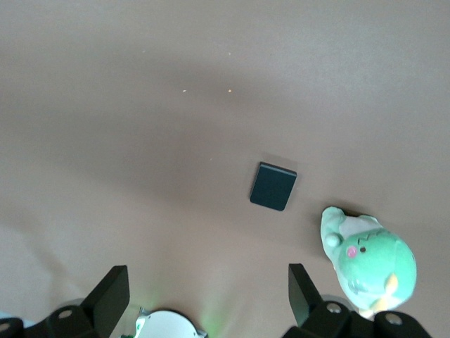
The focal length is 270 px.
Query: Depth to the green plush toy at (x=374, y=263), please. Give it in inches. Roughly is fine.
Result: 14 inches
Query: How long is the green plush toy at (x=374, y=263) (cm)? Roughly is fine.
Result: 15 centimetres
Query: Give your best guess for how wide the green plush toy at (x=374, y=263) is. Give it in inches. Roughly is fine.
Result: 4 inches
